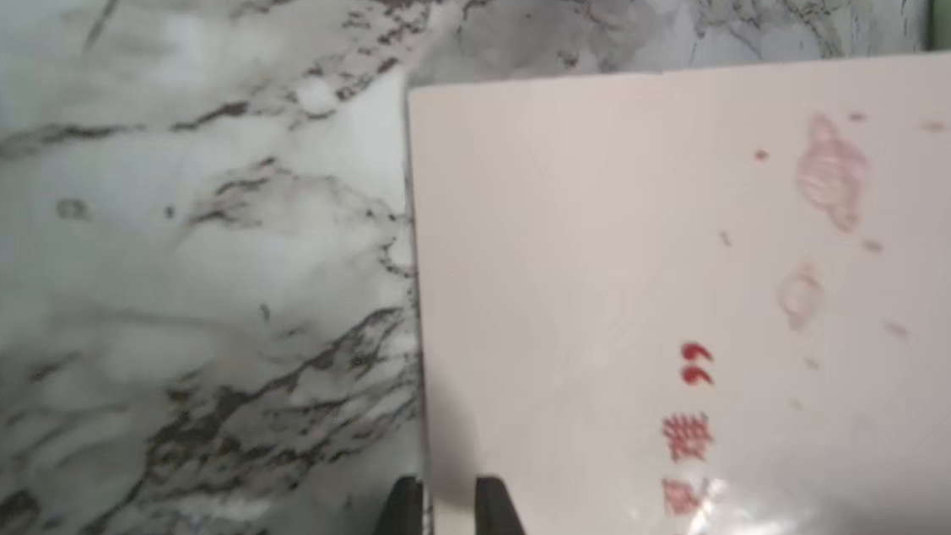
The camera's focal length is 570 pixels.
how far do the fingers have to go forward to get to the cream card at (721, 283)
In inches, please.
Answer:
About 0.5 inches.
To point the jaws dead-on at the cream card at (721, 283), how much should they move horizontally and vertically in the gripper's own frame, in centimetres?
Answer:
The gripper should go 4.5 centimetres to the right and 3.4 centimetres up.
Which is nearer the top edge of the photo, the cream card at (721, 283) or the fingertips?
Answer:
The cream card at (721, 283) is nearer the top of the photo than the fingertips.
